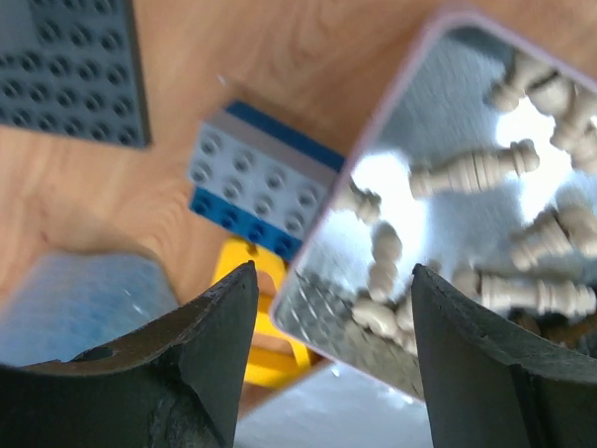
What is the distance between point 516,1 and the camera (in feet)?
0.539

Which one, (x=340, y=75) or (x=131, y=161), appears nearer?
(x=340, y=75)

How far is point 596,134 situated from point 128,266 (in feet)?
0.882

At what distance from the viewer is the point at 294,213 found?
199 mm

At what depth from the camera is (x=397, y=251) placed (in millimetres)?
229

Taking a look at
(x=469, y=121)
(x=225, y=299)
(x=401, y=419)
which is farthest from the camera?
(x=401, y=419)

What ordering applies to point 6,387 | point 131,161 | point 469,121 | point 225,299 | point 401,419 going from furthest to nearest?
point 401,419 > point 131,161 > point 469,121 > point 225,299 > point 6,387

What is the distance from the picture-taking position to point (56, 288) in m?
0.277

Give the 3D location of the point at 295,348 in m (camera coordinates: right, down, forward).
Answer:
(-0.002, 0.082, 0.283)

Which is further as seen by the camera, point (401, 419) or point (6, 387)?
point (401, 419)

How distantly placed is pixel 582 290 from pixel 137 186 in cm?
25.5

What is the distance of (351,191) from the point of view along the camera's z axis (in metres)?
0.216

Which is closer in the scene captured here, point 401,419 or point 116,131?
point 116,131

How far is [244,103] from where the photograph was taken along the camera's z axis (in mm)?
220

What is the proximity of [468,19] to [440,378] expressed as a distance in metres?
0.110

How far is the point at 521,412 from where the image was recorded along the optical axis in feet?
0.193

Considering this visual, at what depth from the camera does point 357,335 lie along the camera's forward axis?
247mm

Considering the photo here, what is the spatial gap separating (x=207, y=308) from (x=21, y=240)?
11.17 inches

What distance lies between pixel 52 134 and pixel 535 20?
0.264 m

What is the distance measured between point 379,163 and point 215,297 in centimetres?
13.0

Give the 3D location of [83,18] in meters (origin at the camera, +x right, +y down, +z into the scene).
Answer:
(-0.101, -0.098, 0.211)

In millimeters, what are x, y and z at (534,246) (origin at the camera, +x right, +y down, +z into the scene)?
(115, 11, 199)

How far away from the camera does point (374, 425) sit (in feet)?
1.039
